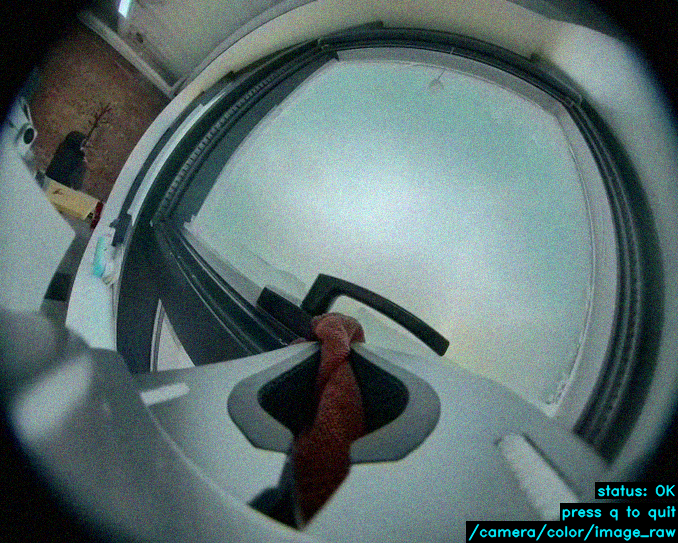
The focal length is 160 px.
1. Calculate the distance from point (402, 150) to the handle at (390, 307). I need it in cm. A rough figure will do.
22cm
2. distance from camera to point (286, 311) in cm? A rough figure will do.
14cm
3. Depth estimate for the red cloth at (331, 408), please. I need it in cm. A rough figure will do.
8cm
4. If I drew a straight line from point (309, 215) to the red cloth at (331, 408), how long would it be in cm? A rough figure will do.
20cm
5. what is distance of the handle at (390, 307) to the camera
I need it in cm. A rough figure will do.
12cm
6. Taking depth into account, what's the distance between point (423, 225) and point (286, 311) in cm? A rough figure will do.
17cm
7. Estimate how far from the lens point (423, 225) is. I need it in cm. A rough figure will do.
17cm
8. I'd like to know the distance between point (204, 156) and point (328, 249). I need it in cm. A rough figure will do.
38cm
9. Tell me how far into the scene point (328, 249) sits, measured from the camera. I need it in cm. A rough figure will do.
19cm
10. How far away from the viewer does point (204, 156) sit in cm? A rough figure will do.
25cm
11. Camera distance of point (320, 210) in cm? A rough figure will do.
20cm
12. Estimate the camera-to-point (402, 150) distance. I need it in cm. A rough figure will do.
19cm
